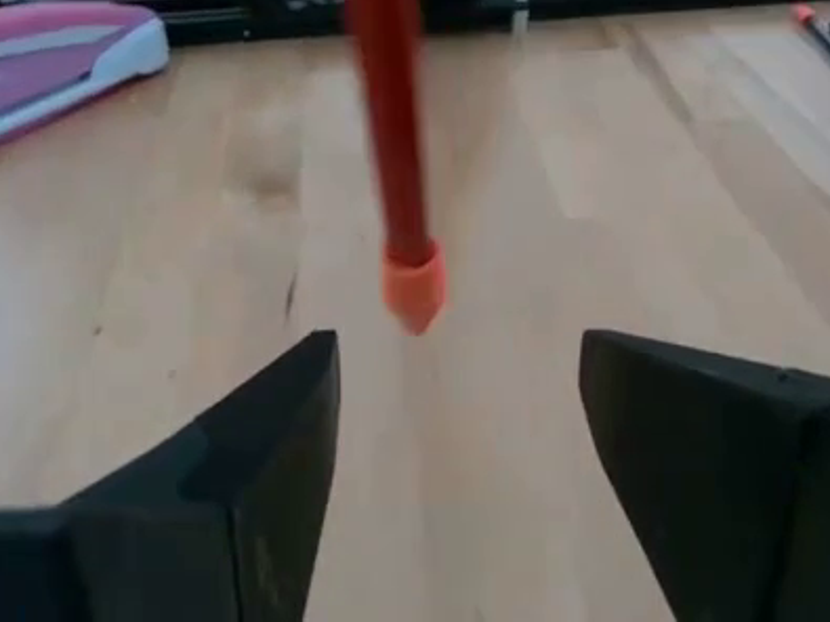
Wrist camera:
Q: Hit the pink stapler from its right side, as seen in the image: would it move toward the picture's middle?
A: no
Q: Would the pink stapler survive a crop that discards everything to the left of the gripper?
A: no
